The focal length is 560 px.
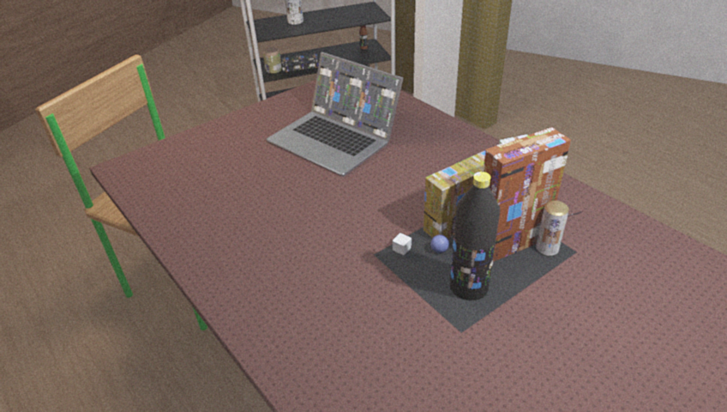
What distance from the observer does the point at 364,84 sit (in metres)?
1.75

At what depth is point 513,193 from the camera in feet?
4.01

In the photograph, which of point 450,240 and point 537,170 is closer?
point 537,170

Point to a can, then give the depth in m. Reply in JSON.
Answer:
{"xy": [552, 227], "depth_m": 1.286}

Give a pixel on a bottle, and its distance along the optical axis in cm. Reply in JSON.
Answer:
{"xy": [474, 240], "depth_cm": 113.2}

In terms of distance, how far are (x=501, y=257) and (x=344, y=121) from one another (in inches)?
29.46

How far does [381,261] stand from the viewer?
4.439 feet

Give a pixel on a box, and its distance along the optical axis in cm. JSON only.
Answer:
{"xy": [525, 185], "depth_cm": 122.5}

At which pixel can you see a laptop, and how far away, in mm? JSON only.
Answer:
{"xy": [344, 117], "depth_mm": 1830}

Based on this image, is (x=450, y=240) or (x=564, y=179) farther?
(x=564, y=179)

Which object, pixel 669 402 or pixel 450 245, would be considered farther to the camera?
pixel 450 245

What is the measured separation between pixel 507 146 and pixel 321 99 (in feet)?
2.78

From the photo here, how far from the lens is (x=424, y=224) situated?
4.649 ft

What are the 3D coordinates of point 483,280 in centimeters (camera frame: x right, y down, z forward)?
(26.2, 16.2, 121.2)

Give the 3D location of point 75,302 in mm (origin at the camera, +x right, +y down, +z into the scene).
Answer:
(-1145, 383, 2208)

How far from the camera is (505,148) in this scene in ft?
3.91

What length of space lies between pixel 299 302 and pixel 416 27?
68.79 inches

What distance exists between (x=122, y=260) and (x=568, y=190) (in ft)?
6.01

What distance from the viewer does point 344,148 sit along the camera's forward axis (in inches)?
67.74

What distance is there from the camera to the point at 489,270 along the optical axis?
1.21 m

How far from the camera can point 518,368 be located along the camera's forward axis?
1106 millimetres
